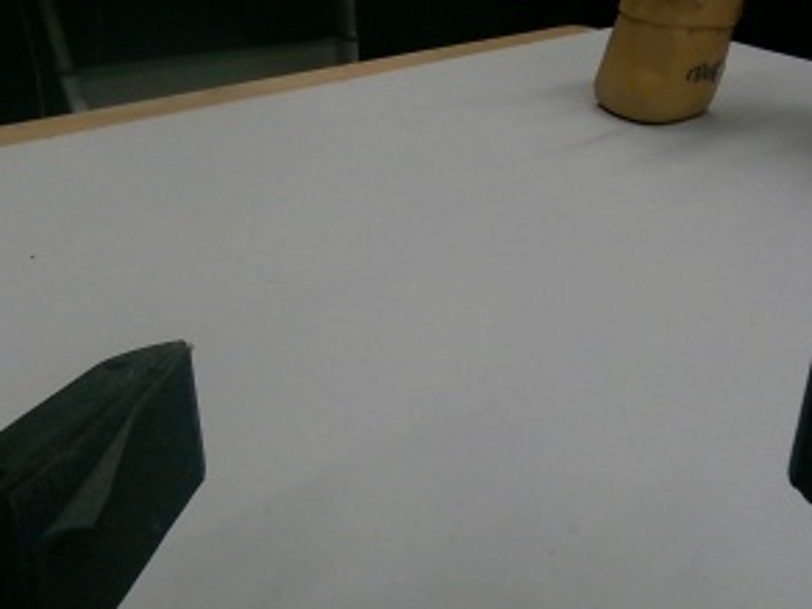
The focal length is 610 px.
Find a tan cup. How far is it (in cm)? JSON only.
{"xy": [660, 70], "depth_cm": 37.7}
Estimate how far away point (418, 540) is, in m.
0.157
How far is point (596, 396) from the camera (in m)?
0.203
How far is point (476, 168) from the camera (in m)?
0.341
